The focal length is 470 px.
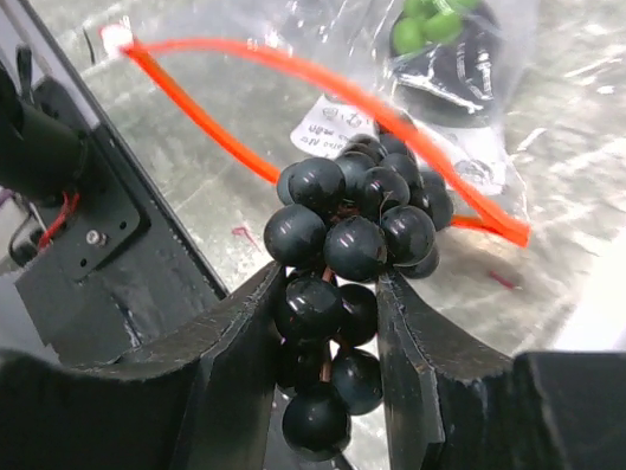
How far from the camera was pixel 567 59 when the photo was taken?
10.66 inches

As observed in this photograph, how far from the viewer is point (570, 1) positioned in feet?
0.918

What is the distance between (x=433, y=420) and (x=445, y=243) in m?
0.225

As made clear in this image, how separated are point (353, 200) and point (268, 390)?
6.8 centimetres

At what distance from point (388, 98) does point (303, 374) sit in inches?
8.91

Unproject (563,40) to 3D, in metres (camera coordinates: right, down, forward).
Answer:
(0.157, -0.122, 0.275)

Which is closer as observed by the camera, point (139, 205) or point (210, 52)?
point (139, 205)

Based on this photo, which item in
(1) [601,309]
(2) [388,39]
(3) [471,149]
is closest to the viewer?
(1) [601,309]

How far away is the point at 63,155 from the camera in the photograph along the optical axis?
1.162 ft

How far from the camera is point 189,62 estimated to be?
38.5 centimetres

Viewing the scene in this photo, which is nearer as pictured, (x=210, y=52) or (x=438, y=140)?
(x=438, y=140)

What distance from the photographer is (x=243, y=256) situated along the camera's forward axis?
1.037ft

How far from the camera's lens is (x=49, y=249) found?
37.3 centimetres

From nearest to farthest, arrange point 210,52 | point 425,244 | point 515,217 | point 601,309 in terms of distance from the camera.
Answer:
point 425,244 < point 601,309 < point 515,217 < point 210,52

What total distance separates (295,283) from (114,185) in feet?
0.904

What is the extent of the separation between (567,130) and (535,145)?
2.0 centimetres

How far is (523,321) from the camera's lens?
24.2cm

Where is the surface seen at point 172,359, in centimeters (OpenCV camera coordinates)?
(-2.2, 1.9, 7.5)

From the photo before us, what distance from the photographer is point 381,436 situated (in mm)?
254

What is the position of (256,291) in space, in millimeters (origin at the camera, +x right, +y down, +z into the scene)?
(-14, 14, 116)

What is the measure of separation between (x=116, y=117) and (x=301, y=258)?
12.67 inches

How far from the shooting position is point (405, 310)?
99 millimetres

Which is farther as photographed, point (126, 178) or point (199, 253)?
point (126, 178)
